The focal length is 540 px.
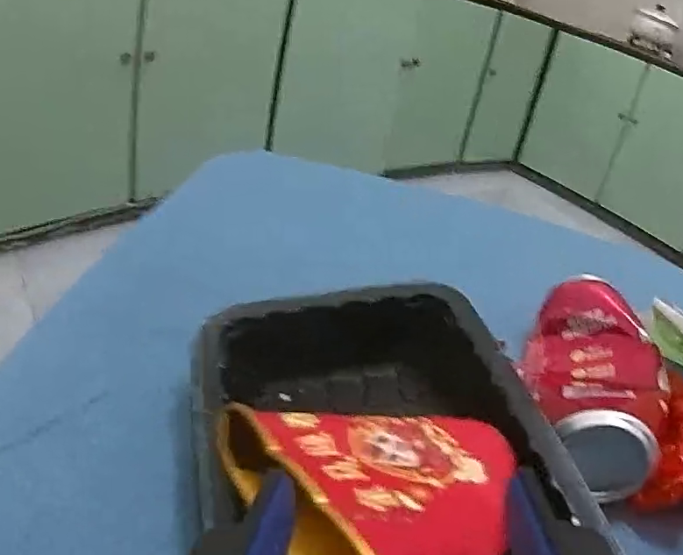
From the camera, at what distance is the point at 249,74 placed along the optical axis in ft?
4.69

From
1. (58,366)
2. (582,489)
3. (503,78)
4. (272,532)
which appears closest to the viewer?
(272,532)

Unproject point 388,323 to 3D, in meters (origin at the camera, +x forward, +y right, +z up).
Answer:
(0.253, 0.022, -0.021)

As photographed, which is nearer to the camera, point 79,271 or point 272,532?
point 272,532

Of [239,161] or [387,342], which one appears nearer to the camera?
[387,342]

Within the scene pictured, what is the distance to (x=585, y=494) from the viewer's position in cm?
15.9

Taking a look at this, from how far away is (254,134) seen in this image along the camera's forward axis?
1.55 metres

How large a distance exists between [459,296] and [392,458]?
0.11 m

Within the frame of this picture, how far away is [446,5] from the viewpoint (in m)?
1.70

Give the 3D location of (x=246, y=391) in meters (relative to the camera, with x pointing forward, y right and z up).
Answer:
(0.240, -0.044, -0.051)

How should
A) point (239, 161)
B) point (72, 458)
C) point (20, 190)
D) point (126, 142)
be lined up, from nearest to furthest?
point (72, 458)
point (239, 161)
point (20, 190)
point (126, 142)

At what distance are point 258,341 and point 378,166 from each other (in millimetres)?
1752

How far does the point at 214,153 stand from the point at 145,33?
42.7 centimetres

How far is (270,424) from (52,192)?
134.1cm

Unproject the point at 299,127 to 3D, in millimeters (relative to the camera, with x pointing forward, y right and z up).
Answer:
(1634, -136, 468)

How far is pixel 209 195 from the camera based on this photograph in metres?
0.45

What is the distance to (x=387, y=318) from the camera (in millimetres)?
252

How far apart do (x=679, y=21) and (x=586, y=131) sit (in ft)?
2.85

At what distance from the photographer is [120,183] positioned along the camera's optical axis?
136.5 cm

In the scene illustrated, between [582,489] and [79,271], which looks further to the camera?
[79,271]

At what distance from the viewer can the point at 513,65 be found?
2088 millimetres

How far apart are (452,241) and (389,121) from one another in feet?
4.95

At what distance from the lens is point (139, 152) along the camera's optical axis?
135.3cm
